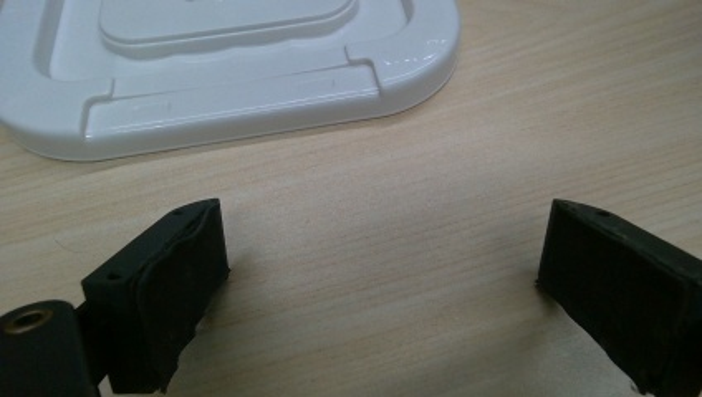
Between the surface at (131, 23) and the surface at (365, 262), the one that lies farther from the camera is the surface at (131, 23).
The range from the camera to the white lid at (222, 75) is 126 millimeters.
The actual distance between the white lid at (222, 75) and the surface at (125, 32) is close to 42 millimeters.
